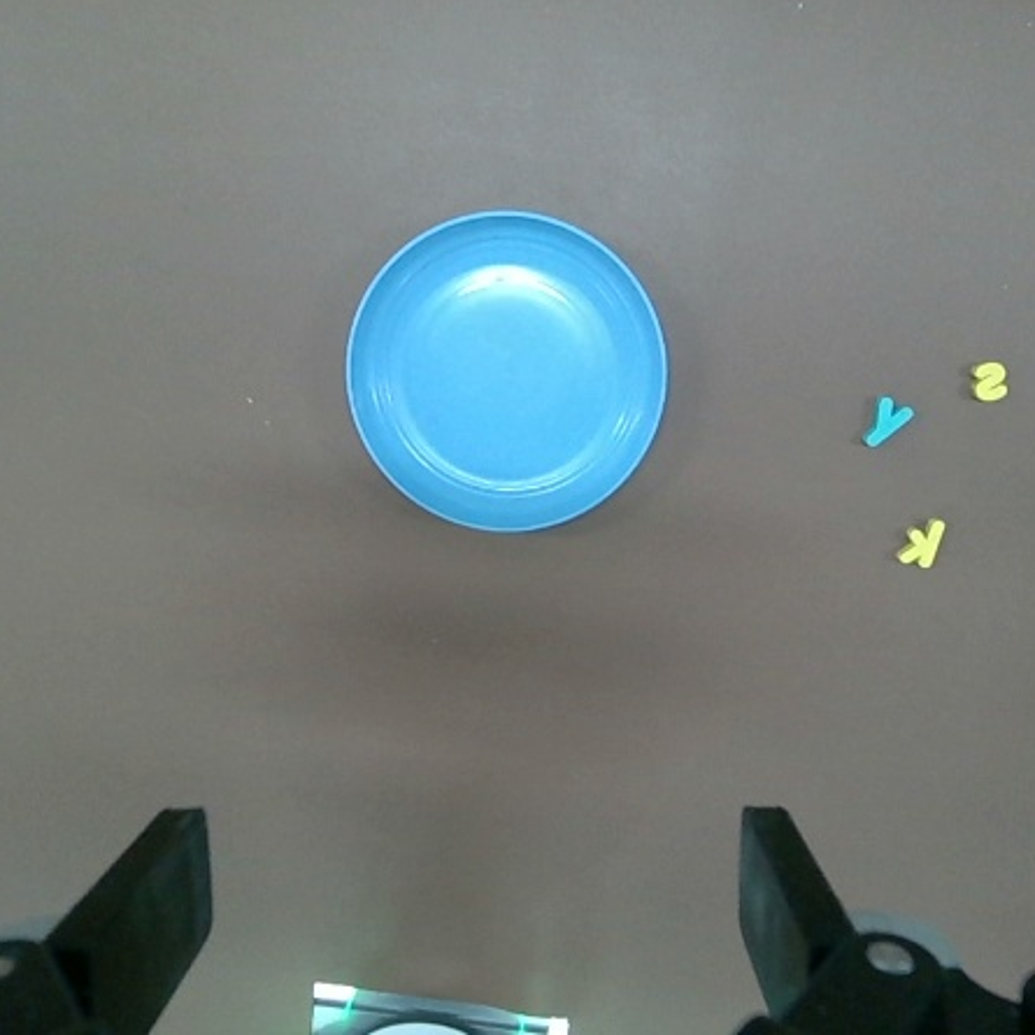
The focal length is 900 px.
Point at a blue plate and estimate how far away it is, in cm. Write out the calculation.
Location: (505, 350)
Opposite edges: (393, 258), (620, 485)
Apparent size = √((620 − 393)² + (485 − 258)²) = 321 px
True size ≈ 19.7 cm
Distance from the camera = focal length × true size / apparent size = 900 × 19.7 / 321 = 55.2 cm
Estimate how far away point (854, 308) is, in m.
0.567
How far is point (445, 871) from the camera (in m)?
0.655
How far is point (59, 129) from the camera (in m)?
0.550
